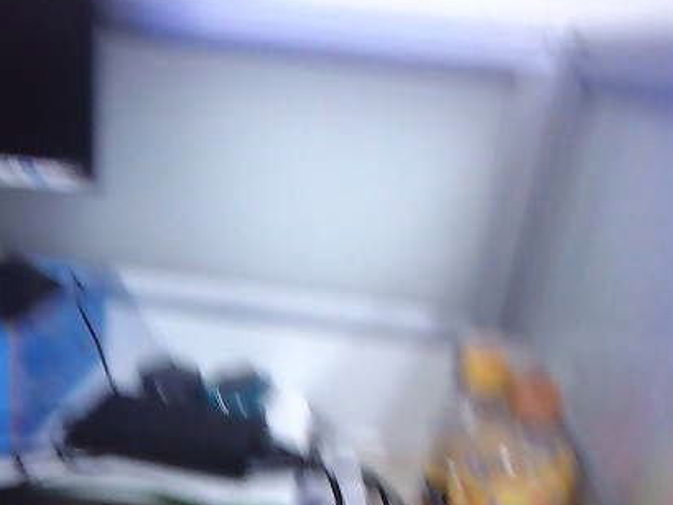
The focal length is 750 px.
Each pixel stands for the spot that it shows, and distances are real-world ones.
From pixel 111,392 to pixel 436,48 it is 42 centimeters.
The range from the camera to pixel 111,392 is 65 centimeters.
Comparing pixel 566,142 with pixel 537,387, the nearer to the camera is pixel 537,387.
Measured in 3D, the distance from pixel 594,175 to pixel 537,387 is 19 centimeters.
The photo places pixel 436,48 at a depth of 69 centimeters.
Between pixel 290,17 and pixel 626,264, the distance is 37 centimeters.
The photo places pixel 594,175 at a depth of 59 centimeters.
